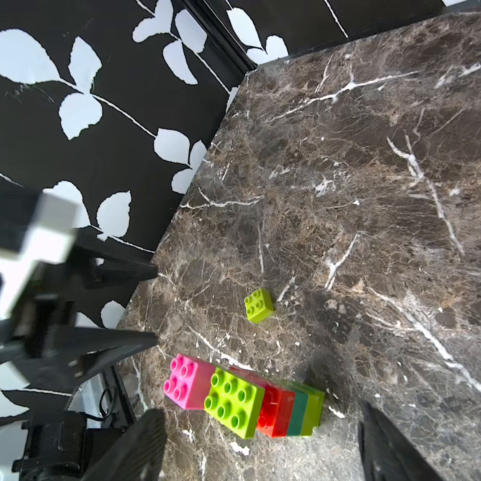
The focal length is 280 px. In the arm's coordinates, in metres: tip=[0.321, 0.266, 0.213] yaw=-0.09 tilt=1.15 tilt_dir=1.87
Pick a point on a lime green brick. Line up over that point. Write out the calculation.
Lime green brick: pixel (233, 402)
Spot straight below the gripper: (420, 433)
Offset right in the picture: about -0.091 m
Offset up in the picture: about 0.017 m
Picture right, in the arm's axes = (cos(yaw), sin(yaw)) = (cos(-0.09), sin(-0.09)) = (0.996, -0.090)
Picture up, in the arm's axes = (-sin(yaw), cos(yaw)) = (0.090, 0.996)
Move = offset right * picture right + offset up * picture up = -0.091 * (0.996, -0.090) + 0.017 * (0.090, 0.996) = (-0.089, 0.025) m
Target = tip + move = (0.321, 0.266) + (-0.089, 0.025) = (0.232, 0.291) m
Length of the move = sqrt((-0.089)^2 + 0.025^2) = 0.092 m
Lined up before the move (within 0.02 m)? 0.092 >= 0.02, so no
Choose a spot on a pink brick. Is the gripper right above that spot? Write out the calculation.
Pink brick: pixel (186, 386)
Spot straight below the gripper: (420, 433)
Offset right in the picture: about -0.125 m
Offset up in the picture: about 0.027 m
Picture right, in the arm's axes = (cos(yaw), sin(yaw)) = (cos(-0.09), sin(-0.09)) = (0.996, -0.090)
Picture up, in the arm's axes = (-sin(yaw), cos(yaw)) = (0.090, 0.996)
Move = offset right * picture right + offset up * picture up = -0.125 * (0.996, -0.090) + 0.027 * (0.090, 0.996) = (-0.122, 0.038) m
Target = tip + move = (0.321, 0.266) + (-0.122, 0.038) = (0.199, 0.304) m
Length of the move = sqrt((-0.122)^2 + 0.038^2) = 0.128 m
Lined up (within 0.02 m)? 0.128 >= 0.02, so no
